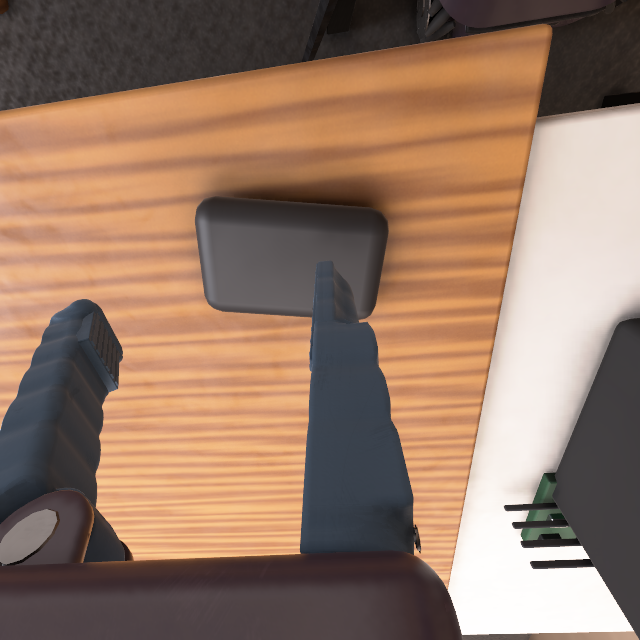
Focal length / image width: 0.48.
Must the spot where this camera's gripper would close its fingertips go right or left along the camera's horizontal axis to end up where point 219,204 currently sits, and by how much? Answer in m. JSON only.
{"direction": "left", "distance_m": 0.067}

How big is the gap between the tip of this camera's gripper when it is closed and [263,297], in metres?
0.067

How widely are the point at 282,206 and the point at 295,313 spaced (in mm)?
81

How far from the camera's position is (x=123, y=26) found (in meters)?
0.771

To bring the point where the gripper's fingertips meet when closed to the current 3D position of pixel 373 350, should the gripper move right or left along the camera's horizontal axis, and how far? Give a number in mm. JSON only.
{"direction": "right", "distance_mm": 18}

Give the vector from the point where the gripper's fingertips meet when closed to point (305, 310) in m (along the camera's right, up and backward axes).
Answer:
(-0.011, -0.011, -0.059)

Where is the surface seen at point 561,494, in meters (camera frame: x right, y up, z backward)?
(0.305, -0.220, -0.405)

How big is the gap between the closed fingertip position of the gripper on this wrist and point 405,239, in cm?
10.1

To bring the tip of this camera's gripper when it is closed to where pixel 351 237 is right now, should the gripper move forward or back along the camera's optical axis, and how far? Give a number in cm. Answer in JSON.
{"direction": "forward", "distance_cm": 2.8}

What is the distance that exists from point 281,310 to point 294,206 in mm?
79

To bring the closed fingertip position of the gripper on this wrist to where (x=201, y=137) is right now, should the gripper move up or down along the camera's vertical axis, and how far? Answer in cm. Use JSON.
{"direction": "up", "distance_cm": 10.6}

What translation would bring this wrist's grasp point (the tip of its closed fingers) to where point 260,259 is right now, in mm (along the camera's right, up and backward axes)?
(-42, 25, -37)

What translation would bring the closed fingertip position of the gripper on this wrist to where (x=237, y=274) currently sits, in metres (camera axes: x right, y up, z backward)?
(-0.060, 0.015, -0.043)

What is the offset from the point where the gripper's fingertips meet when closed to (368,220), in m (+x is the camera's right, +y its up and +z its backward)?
(0.034, 0.049, -0.025)

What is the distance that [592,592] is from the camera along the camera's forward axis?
60.9cm

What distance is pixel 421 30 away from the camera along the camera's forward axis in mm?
722

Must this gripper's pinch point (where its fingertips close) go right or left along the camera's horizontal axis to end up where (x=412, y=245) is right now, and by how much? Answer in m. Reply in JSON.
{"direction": "right", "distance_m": 0.074}

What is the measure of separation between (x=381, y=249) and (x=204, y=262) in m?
0.129

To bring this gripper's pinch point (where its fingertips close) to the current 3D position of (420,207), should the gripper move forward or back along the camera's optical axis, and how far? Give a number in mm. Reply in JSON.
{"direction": "forward", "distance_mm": 47}

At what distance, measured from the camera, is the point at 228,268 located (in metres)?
0.234
